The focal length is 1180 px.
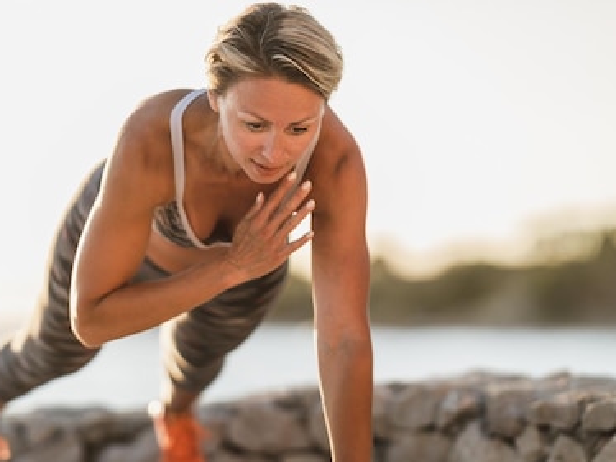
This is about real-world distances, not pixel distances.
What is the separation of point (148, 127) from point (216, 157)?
194mm

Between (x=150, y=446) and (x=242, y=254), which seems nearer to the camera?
(x=242, y=254)

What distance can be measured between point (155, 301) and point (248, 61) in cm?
61

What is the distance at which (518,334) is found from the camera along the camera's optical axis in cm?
1883

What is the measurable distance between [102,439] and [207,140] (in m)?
2.43

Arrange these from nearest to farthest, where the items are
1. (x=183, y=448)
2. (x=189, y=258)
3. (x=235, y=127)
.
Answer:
(x=235, y=127) < (x=189, y=258) < (x=183, y=448)

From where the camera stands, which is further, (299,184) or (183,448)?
(183,448)

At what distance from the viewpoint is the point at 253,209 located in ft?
8.93

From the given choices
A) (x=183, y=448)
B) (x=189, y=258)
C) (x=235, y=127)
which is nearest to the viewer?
(x=235, y=127)

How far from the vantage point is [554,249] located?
19.8 m

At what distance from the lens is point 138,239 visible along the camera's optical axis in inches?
112

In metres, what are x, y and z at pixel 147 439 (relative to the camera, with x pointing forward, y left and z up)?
(4.95, 0.68, -0.88)

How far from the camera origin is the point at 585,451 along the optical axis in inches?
144

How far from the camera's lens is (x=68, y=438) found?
5028 millimetres

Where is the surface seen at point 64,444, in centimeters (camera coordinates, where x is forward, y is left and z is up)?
(502, 105, -92)

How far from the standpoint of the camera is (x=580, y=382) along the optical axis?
411 cm

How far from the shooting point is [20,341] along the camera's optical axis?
3915mm

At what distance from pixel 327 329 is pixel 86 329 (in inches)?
23.3

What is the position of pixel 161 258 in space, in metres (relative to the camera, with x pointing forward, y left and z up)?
(3.45, 0.43, -0.08)

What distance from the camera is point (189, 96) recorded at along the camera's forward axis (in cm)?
302

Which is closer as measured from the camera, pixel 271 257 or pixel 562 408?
pixel 271 257

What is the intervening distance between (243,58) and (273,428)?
244cm

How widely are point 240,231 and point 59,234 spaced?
1.14 meters
